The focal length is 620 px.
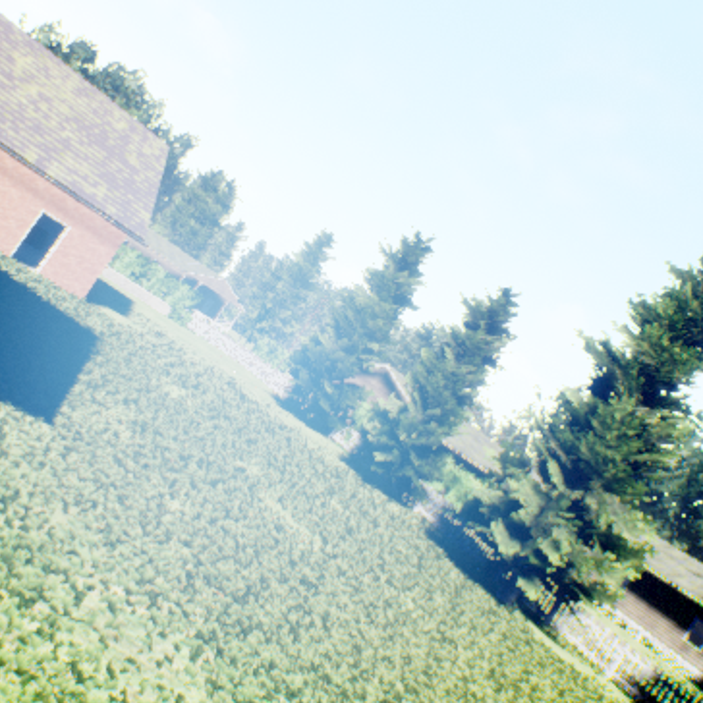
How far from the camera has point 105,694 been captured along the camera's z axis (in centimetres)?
531

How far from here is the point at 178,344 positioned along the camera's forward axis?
1191 inches

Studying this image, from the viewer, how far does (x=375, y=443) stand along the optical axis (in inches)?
1106

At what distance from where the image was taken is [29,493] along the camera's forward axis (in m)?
7.21

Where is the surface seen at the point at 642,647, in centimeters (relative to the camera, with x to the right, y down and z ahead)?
(1679, 1714, 4054)

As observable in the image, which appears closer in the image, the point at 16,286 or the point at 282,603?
the point at 282,603

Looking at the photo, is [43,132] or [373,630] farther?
[43,132]

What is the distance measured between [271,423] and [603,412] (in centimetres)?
1225

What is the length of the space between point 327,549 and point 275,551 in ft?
8.61

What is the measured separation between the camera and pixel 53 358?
517 inches

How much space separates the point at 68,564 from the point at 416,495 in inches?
902

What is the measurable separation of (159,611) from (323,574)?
5.18 m

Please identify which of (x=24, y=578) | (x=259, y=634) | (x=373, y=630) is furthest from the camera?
(x=373, y=630)

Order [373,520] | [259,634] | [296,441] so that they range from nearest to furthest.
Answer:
[259,634]
[373,520]
[296,441]

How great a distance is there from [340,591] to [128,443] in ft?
15.6

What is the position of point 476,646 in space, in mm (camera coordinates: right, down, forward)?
(2641, 6403, 14792)

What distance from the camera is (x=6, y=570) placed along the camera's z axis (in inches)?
227

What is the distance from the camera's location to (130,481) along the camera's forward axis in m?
9.86

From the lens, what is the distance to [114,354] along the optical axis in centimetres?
1775

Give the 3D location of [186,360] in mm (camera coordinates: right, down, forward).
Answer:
(-7407, 302, 26949)

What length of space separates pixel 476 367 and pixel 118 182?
17.3m

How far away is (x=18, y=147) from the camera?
20614 mm

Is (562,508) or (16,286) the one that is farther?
(562,508)
